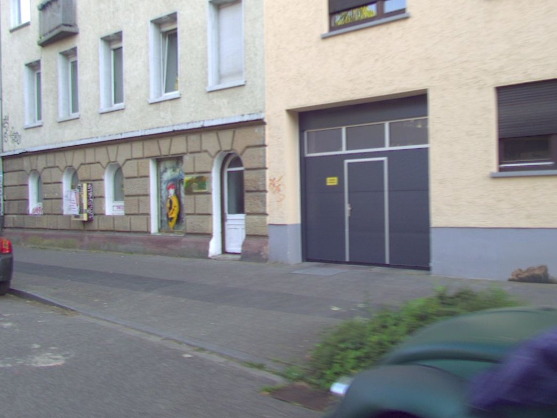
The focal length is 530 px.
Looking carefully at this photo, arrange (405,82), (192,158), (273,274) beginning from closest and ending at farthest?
(405,82) < (273,274) < (192,158)

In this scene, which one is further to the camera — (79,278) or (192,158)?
(192,158)

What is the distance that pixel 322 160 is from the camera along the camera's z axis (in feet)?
35.1

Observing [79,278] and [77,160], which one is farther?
[77,160]

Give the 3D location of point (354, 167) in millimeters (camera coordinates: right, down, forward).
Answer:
(1486, -785, 10252)

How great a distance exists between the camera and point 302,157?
36.3 ft

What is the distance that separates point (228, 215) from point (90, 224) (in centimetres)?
504

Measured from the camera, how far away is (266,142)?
11.0m

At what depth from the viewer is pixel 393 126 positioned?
31.9 ft

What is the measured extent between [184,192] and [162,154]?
3.72ft

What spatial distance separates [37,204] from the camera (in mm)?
17992

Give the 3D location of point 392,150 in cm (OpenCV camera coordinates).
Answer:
(212, -105, 966)

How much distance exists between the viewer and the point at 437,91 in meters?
8.53

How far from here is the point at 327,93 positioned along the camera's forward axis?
32.8 ft

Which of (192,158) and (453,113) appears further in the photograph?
(192,158)

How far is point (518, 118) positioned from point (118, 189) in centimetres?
1095

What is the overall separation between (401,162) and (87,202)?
9452 mm

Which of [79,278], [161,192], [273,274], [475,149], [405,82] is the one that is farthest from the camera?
[161,192]

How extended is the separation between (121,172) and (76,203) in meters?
1.58

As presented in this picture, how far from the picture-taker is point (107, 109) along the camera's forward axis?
1475 centimetres

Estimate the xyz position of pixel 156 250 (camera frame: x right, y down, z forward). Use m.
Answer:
(-2.97, 0.98, 13.33)

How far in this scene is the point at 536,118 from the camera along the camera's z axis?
7.63m

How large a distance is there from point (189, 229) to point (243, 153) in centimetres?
240
